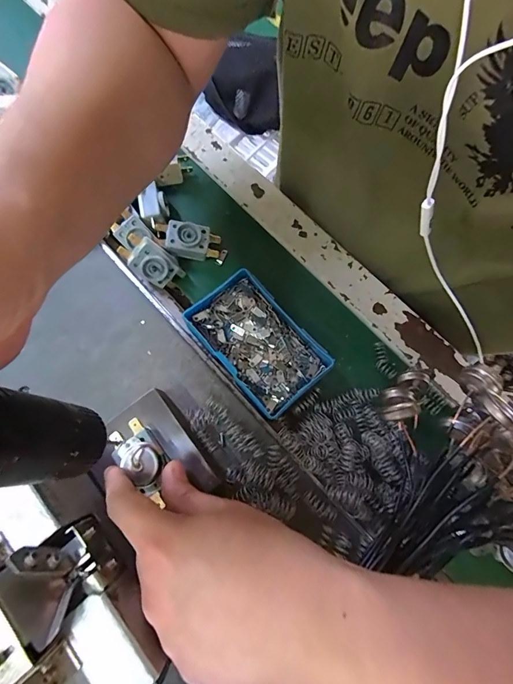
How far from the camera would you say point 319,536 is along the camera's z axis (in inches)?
9.62

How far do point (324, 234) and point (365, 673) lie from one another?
30.7cm

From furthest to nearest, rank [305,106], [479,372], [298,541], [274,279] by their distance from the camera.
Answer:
1. [274,279]
2. [305,106]
3. [479,372]
4. [298,541]

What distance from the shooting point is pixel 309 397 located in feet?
0.986

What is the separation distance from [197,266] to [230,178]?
9.8 cm

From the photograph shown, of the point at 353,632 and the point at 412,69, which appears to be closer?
the point at 353,632

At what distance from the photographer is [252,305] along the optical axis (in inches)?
12.31

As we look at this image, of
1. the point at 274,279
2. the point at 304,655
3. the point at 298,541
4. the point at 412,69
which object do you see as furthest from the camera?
the point at 274,279

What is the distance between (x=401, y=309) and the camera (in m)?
0.321

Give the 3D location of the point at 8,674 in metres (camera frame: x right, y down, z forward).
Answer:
(-0.102, 0.137, 0.147)

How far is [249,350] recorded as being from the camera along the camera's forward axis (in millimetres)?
310

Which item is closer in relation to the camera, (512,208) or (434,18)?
(434,18)

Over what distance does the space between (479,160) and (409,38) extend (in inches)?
2.97

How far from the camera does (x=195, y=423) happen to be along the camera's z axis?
0.868ft

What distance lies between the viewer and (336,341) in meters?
0.323

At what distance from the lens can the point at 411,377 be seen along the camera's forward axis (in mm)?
285

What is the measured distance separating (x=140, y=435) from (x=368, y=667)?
172 mm

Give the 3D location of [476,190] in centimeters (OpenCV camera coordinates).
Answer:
(13.7, -9.4, 22.2)

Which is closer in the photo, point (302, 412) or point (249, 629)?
point (249, 629)

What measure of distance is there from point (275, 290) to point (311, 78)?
0.166 meters

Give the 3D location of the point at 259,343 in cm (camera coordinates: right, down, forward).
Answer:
(0.2, 0.1, 31.1)

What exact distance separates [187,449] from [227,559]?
102mm

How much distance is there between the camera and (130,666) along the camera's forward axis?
227 millimetres
